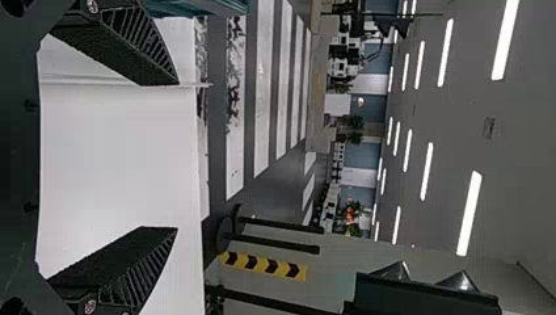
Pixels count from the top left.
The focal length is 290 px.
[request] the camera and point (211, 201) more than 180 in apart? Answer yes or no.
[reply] No.
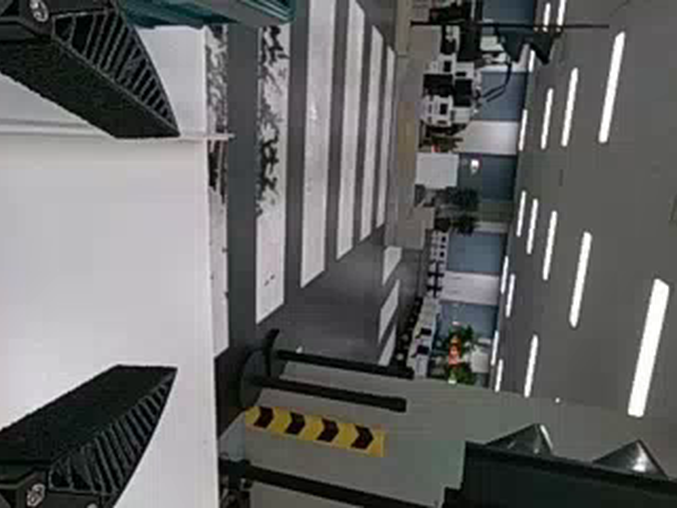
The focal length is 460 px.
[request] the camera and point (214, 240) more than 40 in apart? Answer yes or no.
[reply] Yes.
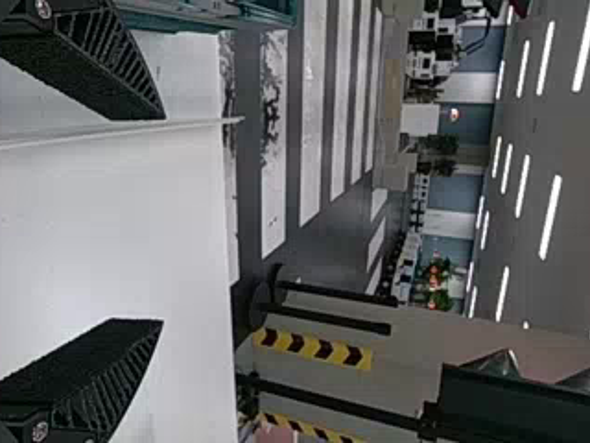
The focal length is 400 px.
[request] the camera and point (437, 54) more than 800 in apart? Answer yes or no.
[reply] No.
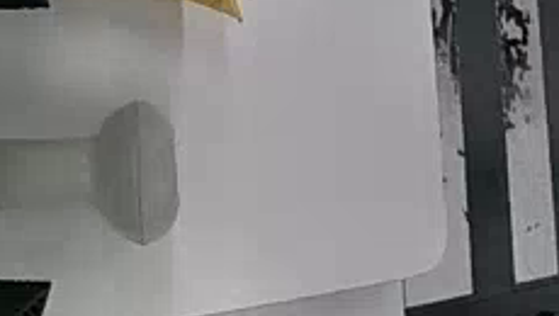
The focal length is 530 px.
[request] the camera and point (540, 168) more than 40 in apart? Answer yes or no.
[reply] Yes.
